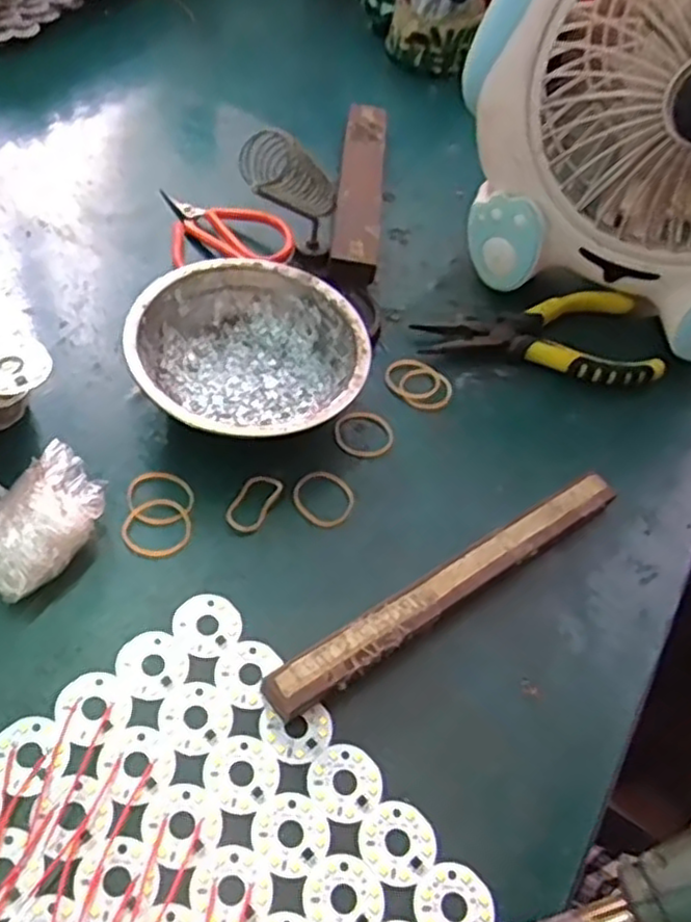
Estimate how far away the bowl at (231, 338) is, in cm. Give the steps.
Opposite edges: (122, 349), (371, 349)
Real size across the view ~ 13.8 cm
Size in the image = 371 - 122 = 249 px
Focal length ~ 730 px
Distance = focal length * real size / size in the image = 730 * 13.8 / 249 = 40.5 cm
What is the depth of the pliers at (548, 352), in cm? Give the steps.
Opposite edges: (410, 326), (666, 371)
Real size across the view ~ 16.4 cm
Size in the image = sqrt((666 - 410)**2 + (371 - 326)**2) = 260 px
Distance = focal length * real size / size in the image = 730 * 16.4 / 260 = 46.0 cm
